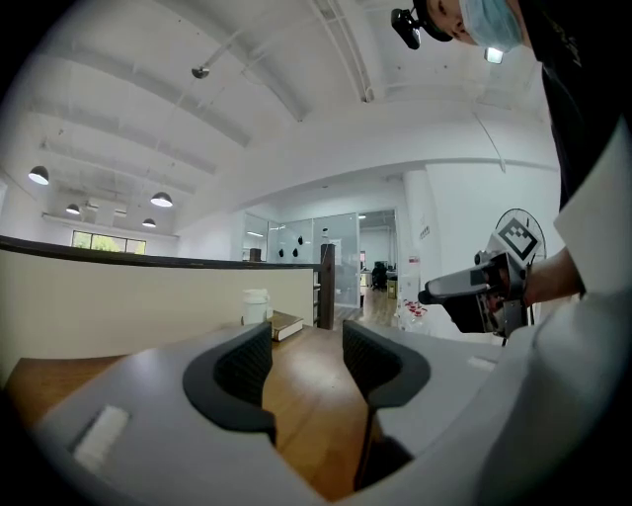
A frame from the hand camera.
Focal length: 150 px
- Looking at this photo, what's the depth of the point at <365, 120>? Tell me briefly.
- The distance from the camera to the point at <365, 120> is 1.65m.
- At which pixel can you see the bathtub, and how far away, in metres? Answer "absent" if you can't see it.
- absent
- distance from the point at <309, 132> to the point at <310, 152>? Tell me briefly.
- Measured in 3D, the distance from the point at <309, 132> to the point at <310, 152> is 0.46m.
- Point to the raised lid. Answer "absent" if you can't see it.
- absent
